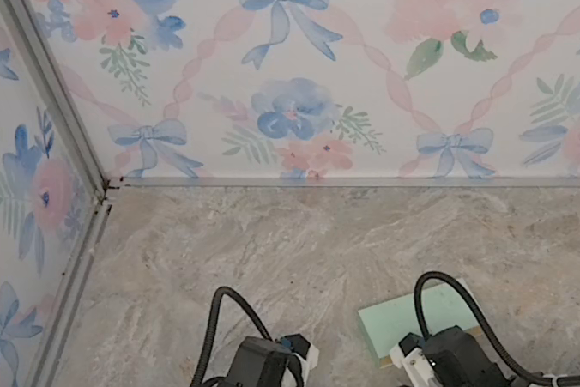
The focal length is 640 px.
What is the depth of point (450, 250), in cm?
113.4
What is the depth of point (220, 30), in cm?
102.6
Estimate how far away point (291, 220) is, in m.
1.18
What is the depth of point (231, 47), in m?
1.05
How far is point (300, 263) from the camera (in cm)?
111.6
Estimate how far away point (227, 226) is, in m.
1.17
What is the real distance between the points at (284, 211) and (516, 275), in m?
0.44
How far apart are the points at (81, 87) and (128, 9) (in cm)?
18.7
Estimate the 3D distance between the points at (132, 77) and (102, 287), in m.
0.36
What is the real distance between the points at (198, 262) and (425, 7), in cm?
56.6
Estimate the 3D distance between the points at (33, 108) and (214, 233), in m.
0.36
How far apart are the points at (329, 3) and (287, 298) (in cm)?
47.5
